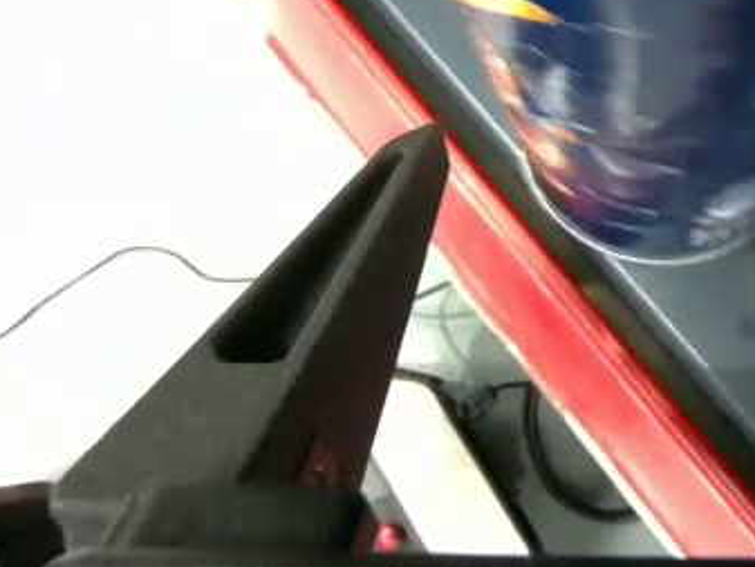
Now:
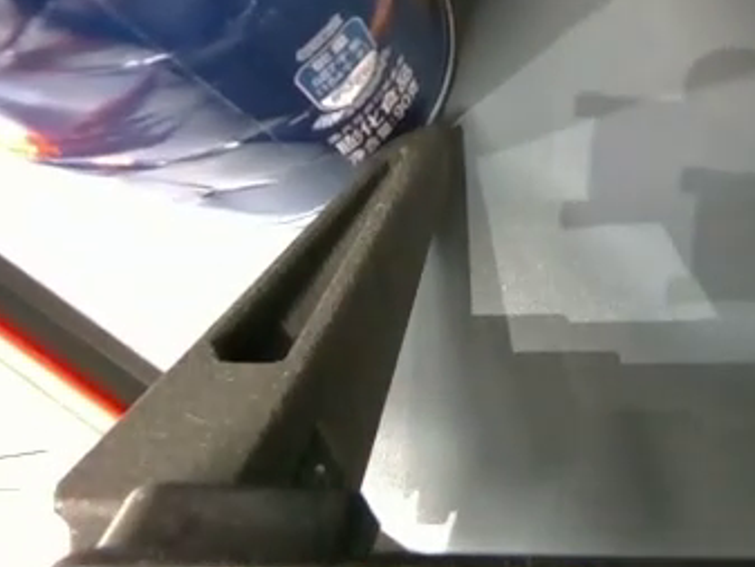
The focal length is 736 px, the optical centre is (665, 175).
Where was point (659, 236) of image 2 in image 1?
out of view
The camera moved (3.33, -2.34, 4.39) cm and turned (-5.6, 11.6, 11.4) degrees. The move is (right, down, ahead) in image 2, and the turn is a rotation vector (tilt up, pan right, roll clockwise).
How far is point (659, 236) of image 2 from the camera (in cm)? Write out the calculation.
Same point in image 1: out of view, so can't triangulate
Estimated depth ~ 13.6 cm
